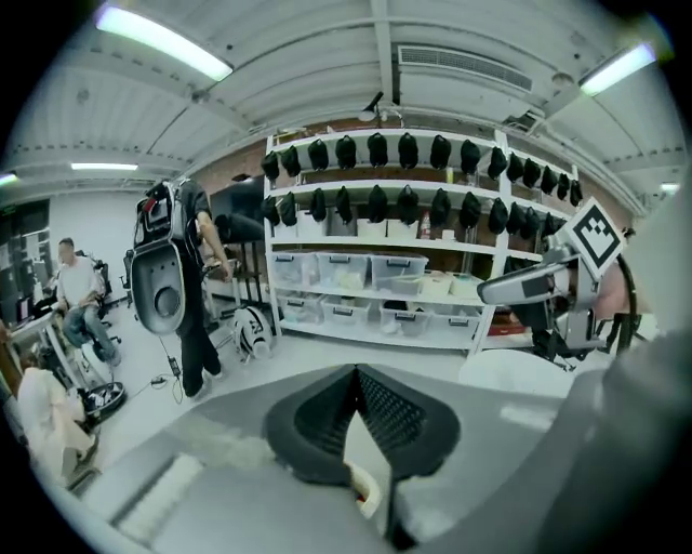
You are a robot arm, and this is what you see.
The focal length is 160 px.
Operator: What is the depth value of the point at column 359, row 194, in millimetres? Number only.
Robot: 1283
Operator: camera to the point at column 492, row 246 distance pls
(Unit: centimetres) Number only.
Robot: 146
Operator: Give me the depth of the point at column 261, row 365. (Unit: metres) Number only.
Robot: 1.21
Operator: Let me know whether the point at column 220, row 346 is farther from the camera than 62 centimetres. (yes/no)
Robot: Yes
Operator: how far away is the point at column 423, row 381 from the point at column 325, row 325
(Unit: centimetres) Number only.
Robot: 151
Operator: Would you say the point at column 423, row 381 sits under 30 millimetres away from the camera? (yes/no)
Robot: No
